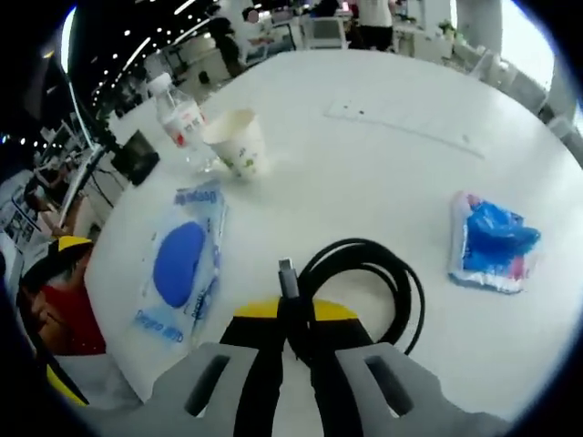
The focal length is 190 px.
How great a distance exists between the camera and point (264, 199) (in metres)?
0.230

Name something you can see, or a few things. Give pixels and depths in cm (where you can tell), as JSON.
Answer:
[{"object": "coiled black cable", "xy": [400, 291]}, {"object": "cup", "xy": [239, 143], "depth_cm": 19.4}, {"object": "small blue wrapped packet", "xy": [492, 241]}, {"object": "white table", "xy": [392, 91], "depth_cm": 31.4}, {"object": "bottle", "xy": [182, 118], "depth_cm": 20.2}]

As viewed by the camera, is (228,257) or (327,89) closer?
(228,257)

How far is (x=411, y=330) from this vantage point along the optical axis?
0.406 feet

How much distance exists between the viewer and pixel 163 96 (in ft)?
0.572

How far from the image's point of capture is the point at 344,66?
437 mm

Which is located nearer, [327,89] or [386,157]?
[386,157]

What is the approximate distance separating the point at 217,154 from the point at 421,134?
0.294 meters

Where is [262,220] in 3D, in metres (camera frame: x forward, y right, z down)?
(0.215, -0.037, 0.007)

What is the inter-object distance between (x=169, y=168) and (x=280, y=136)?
0.242 m

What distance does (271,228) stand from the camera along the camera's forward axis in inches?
8.15

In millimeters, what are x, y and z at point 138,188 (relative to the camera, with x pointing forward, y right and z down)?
(340, -366, -63)

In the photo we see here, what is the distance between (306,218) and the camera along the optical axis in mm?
205

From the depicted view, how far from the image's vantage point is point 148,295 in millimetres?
180

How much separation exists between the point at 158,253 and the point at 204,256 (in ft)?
0.257

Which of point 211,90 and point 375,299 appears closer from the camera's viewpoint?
point 375,299

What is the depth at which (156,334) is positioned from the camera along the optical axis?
143mm

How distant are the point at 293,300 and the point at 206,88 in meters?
4.487
